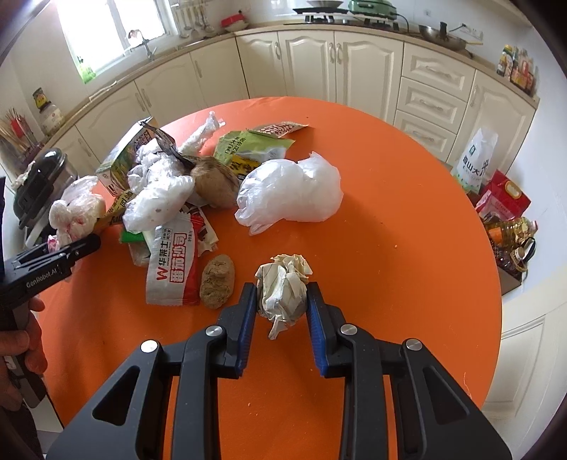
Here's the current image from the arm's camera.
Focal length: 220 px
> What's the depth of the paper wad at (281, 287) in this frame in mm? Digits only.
107
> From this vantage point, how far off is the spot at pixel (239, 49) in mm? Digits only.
1293
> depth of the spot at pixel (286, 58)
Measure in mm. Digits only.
1198
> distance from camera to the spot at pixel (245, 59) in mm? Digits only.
1371
